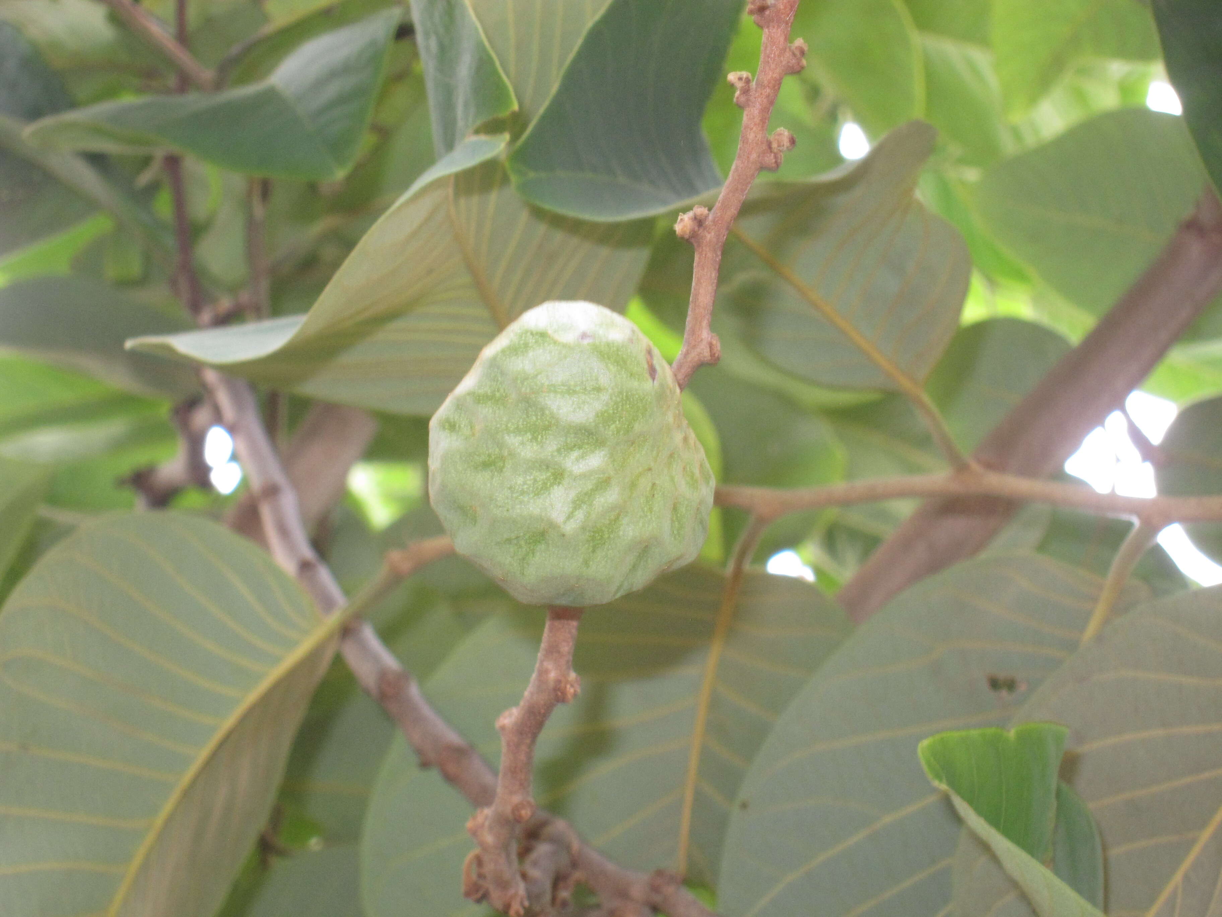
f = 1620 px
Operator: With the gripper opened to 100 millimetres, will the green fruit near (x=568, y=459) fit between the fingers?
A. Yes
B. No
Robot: A. Yes
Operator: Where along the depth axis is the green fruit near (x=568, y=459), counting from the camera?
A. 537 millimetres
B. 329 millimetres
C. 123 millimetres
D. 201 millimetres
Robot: B. 329 millimetres
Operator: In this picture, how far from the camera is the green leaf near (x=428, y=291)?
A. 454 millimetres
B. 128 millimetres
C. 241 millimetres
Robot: A. 454 millimetres
